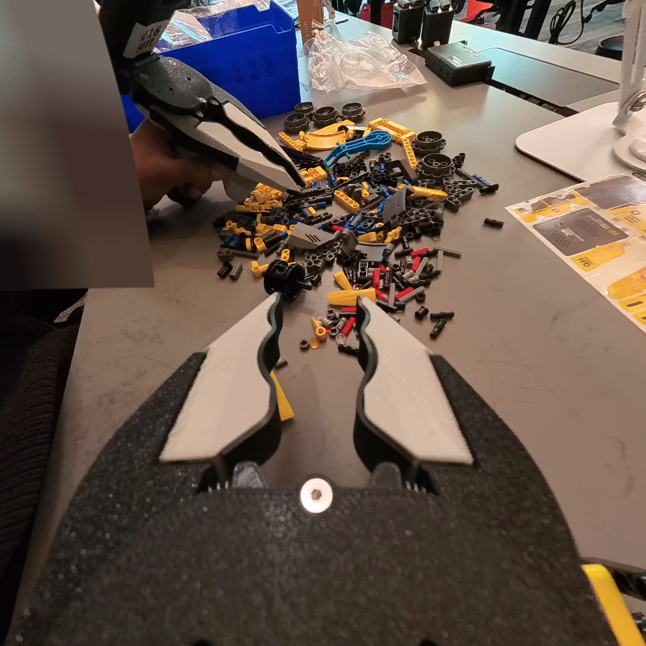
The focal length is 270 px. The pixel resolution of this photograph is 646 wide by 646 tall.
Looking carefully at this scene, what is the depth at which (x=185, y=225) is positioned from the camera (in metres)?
0.312

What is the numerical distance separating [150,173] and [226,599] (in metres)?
0.332

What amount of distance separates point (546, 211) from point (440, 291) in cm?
13.7

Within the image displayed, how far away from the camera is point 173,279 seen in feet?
0.865

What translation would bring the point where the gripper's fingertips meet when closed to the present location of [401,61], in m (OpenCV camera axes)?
(0.134, -0.433, 0.310)

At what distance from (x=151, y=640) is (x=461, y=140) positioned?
1.459 feet

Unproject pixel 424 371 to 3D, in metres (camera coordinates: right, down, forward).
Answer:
(0.032, 0.015, 0.086)

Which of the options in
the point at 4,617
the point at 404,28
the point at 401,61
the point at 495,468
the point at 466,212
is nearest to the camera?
the point at 495,468

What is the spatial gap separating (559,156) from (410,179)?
0.504 ft

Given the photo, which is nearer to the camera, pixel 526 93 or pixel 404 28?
pixel 526 93

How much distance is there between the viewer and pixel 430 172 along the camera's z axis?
0.287 meters

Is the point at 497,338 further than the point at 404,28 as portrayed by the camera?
No

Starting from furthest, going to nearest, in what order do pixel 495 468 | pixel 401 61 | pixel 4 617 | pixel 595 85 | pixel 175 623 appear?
pixel 401 61, pixel 595 85, pixel 4 617, pixel 495 468, pixel 175 623

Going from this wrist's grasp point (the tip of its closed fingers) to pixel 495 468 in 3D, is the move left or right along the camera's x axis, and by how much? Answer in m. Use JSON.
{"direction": "right", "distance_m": 0.038}

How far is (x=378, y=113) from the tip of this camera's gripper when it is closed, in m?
0.404

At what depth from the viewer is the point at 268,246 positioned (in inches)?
10.63

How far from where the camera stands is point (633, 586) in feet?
0.310

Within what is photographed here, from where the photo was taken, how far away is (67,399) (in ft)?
0.669

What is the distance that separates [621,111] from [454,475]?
45.0 centimetres

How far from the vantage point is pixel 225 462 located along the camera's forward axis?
63 millimetres

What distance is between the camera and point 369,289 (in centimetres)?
21.1

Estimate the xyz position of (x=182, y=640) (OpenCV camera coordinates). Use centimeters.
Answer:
(-1.9, 4.3, 3.7)

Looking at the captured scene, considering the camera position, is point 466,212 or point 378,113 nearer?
point 466,212

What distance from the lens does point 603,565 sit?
0.106m

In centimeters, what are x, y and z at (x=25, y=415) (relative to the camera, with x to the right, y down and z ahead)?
(-20.3, 6.3, 18.4)

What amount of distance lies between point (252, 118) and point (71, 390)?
29.4cm

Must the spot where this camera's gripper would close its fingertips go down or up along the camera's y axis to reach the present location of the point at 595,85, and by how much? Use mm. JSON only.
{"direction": "up", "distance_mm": 306}
